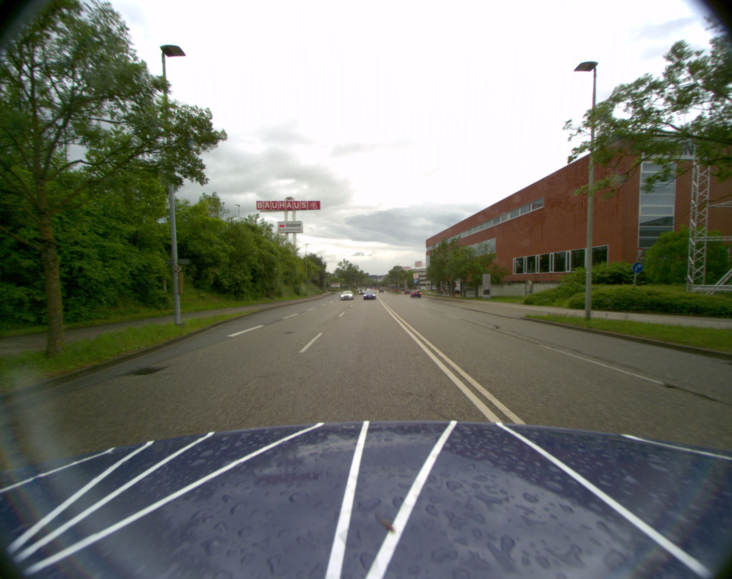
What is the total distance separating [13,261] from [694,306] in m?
27.6

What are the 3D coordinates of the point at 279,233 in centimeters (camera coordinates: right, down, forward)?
(-1470, -950, 4383)

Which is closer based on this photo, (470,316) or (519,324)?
(519,324)

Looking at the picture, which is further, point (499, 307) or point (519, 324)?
point (499, 307)

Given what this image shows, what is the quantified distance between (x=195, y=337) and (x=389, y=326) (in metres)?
7.60

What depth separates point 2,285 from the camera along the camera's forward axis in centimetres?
931

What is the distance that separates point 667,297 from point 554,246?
2280cm

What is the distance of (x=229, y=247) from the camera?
2221 centimetres

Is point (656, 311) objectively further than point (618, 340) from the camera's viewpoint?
Yes

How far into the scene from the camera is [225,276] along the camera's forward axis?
23.6 metres

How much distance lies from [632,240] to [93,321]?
40.3m

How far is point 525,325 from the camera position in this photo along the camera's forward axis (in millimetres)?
12279

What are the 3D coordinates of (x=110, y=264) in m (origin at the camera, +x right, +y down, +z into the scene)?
(-11.66, -1.15, 11.83)

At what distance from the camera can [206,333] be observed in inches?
420

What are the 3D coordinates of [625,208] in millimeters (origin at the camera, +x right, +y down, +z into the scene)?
(24610, -7678, 24496)

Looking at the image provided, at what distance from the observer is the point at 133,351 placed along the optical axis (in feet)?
22.1

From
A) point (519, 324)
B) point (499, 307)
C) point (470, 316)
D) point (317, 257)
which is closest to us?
point (519, 324)

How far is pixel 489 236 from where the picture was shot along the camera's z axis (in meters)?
48.0

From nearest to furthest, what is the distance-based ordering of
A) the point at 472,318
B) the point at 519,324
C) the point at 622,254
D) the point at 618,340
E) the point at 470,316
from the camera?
the point at 618,340, the point at 519,324, the point at 472,318, the point at 470,316, the point at 622,254

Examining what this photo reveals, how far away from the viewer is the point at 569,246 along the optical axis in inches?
1205

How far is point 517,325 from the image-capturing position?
12.0 m

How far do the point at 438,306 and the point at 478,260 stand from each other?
13.7m

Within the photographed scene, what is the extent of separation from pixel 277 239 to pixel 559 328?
41156mm
